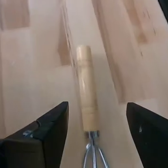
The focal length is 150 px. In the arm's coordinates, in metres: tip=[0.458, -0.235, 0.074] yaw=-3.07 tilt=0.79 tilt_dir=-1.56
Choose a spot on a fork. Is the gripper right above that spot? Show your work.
Fork: at (86, 101)
Where the gripper would land: (90, 126)
Error right in the picture ≈ -0.004 m
Error up in the picture ≈ 0.028 m
Picture right, in the arm's axes = (cos(yaw), sin(yaw)) = (cos(-3.07), sin(-3.07)) = (-0.997, -0.072)
Picture up, in the arm's axes = (-sin(yaw), cos(yaw)) = (0.072, -0.997)
Move = error right * picture right + error up * picture up = -0.004 * (-0.997, -0.072) + 0.028 * (0.072, -0.997) = (0.006, -0.028) m
New position = tip + move = (0.458, -0.235) + (0.006, -0.028) = (0.464, -0.263) m
Length of the move = sqrt(0.006^2 + (-0.028)^2) = 0.029 m
Lined up (within 0.02 m)? 0.029 >= 0.02, so no
